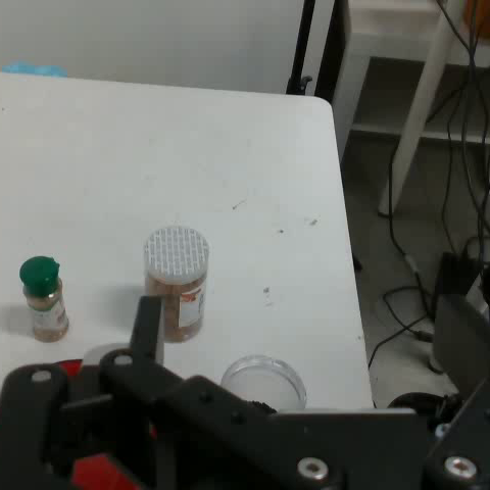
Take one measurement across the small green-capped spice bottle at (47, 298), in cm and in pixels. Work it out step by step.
Real size ≈ 3.2 cm
Edge pixels: (28, 302), (61, 296)
Apparent size = √((61 - 28)² + (302 - 296)²) = 34 px
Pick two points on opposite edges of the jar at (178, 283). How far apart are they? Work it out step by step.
Real size ≈ 6.0 cm
Edge pixels: (145, 283), (205, 283)
Apparent size = 205 - 145 = 60 px
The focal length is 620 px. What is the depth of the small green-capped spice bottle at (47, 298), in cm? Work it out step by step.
Distance from the camera = focal length · real size / apparent size = 620 · 3.2 / 34 = 58.4 cm
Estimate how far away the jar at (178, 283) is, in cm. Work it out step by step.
Distance from the camera = focal length · real size / apparent size = 620 · 6.0 / 60 = 62.0 cm
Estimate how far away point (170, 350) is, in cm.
66.0
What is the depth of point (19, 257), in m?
0.738
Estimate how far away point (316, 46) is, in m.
1.302
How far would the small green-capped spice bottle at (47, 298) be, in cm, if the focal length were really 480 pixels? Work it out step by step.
Distance from the camera = focal length · real size / apparent size = 480 · 3.2 / 34 = 45.2 cm
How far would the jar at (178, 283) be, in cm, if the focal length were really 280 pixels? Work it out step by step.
Distance from the camera = focal length · real size / apparent size = 280 · 6.0 / 60 = 28.0 cm
